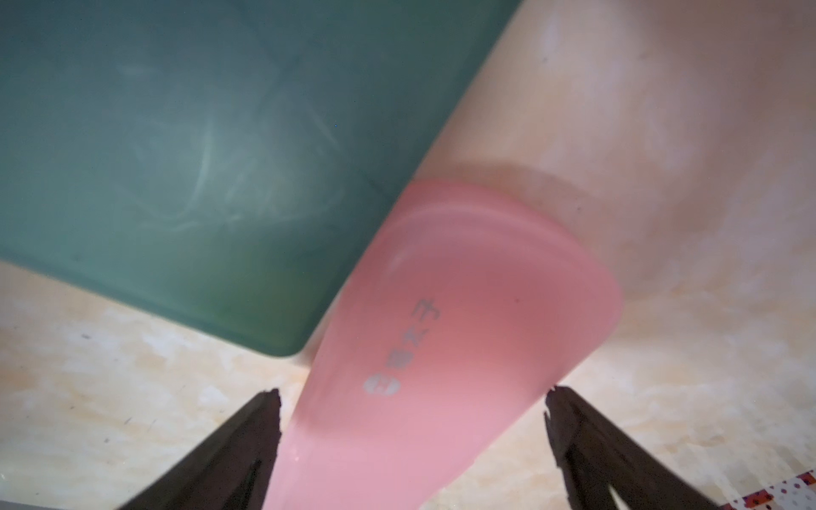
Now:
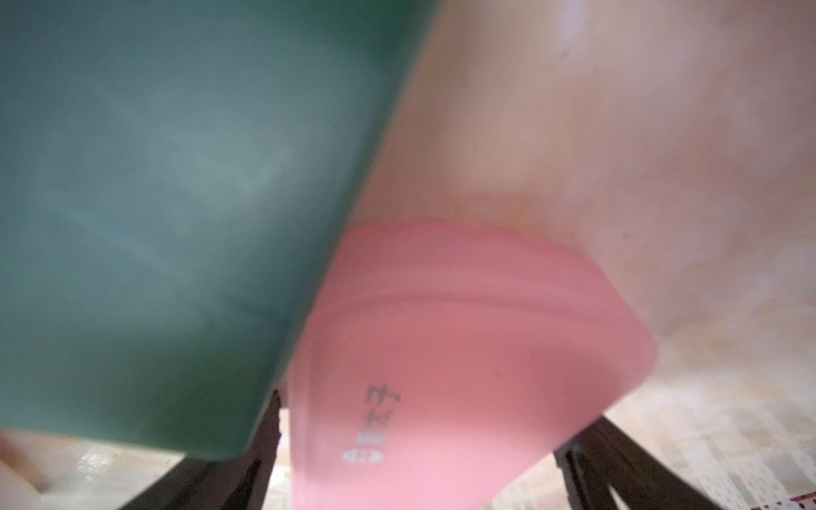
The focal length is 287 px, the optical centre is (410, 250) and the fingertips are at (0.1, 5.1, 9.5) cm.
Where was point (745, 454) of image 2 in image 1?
[671, 449]
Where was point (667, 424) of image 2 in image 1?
[612, 407]
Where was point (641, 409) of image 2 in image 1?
[592, 386]
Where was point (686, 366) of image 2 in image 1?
[624, 344]
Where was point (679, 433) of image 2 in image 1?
[621, 419]
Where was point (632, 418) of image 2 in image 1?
[589, 395]
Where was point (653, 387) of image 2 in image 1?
[600, 362]
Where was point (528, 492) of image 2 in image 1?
[485, 490]
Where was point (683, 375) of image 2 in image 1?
[621, 353]
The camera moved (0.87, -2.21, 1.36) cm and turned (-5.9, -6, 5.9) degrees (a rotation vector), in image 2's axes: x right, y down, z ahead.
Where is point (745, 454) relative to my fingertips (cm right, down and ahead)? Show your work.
Same point in image 1: (671, 449)
Lens distortion: small
With the camera's turn undone = (671, 449) rotated by (5.9, 6, -5.9) degrees = (732, 397)
Parallax in y = 397 − 454 = -57 px
Pixels from centre = 397 − 250 = 147 px
Depth = (focal length × move down − pixels from centre × move ahead) ÷ parallax = (287 × (-2.21) − 147 × 1.36) ÷ (-57) = (-634.27 − 199.92) ÷ (-57) = -834.19 ÷ (-57) = 14.6 cm
Right of the camera ≈ 17.1 cm
Down from the camera ≈ 9.8 cm
Offset = (right, down, depth) − fingertips = (17.1, 9.8, 14.6) − (0.1, 5.1, 9.5) = (17.0, 4.7, 5.1) cm
Between the fingers? no
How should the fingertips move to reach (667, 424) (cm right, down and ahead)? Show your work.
Same point in image 1: (612, 407)
Lens distortion: small
With the camera's turn undone = (612, 407) rotated by (5.9, 6, -5.9) degrees = (664, 359)
Parallax in y = 359 − 424 = -65 px
Pixels from centre = 359 − 250 = 109 px
Depth = (focal length × move down − pixels from centre × move ahead) ÷ parallax = (287 × (-2.21) − 109 × 1.36) ÷ (-65) = (-634.27 − 148.24) ÷ (-65) = -782.51 ÷ (-65) = 12.0 cm
Right of the camera ≈ 10.8 cm
Down from the camera ≈ 6.8 cm
Offset = (right, down, depth) − fingertips = (10.8, 6.8, 12.0) − (0.1, 5.1, 9.5) = (10.7, 1.7, 2.5) cm
Between the fingers? no
